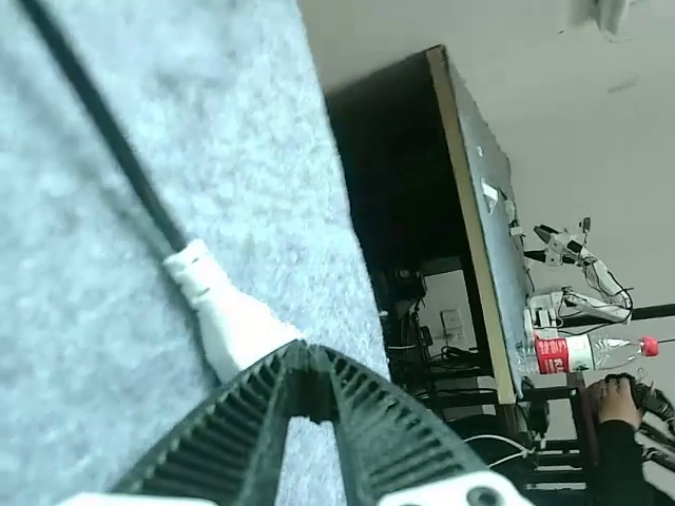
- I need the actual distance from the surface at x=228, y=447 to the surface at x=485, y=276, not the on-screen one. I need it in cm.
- approx. 87.7 cm
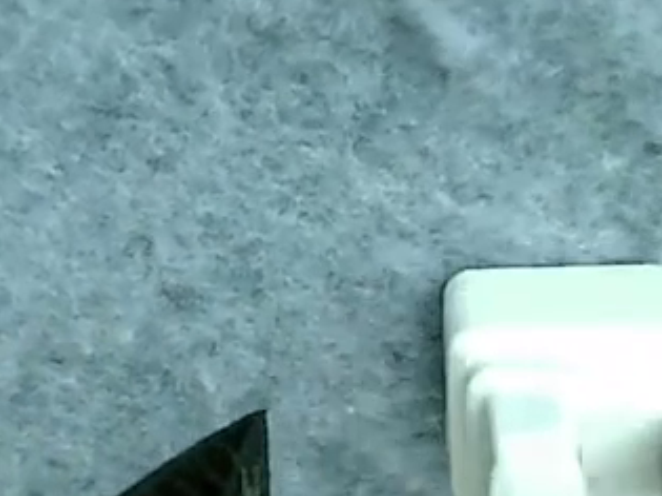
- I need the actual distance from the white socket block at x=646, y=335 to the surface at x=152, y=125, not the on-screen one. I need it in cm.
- approx. 7.7 cm
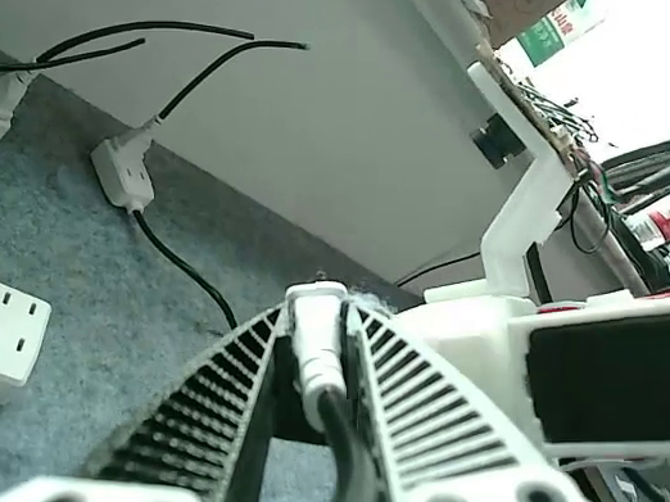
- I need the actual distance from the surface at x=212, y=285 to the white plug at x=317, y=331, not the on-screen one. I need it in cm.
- approx. 36.4 cm
